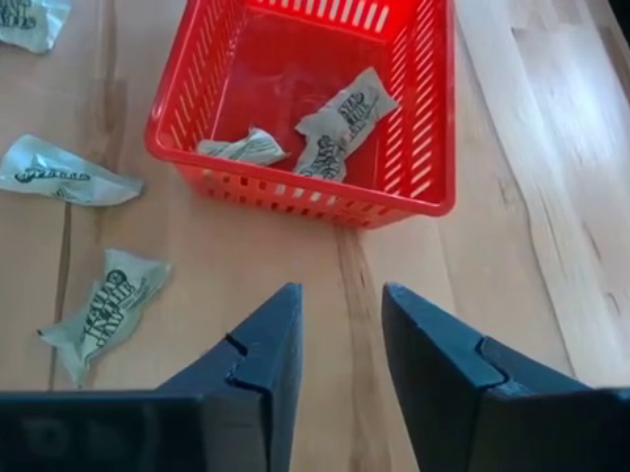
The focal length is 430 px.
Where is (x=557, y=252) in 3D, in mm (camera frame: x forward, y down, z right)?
(230, 9, 130)

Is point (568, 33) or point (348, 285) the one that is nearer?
point (348, 285)

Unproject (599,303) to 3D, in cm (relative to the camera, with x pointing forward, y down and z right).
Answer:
(22.4, 3.5, 14.9)

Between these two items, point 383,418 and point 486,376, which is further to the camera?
point 383,418

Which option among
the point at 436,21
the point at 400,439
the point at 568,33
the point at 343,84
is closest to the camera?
the point at 400,439

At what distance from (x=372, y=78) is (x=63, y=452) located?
0.226 meters

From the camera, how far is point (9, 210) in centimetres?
18.0

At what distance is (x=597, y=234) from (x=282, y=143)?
18.3 centimetres

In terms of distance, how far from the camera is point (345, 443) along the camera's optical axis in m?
0.175

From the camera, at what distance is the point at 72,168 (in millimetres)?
188

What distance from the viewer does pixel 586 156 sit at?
10.23 inches

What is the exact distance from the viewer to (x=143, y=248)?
0.186m

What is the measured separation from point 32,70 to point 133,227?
97 millimetres

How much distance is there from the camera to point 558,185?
0.247 meters

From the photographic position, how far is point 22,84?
201mm

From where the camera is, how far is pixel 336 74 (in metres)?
0.240

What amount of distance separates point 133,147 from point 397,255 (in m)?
0.137

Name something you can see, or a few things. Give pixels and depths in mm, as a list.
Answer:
- basket [314,112]: 227 mm
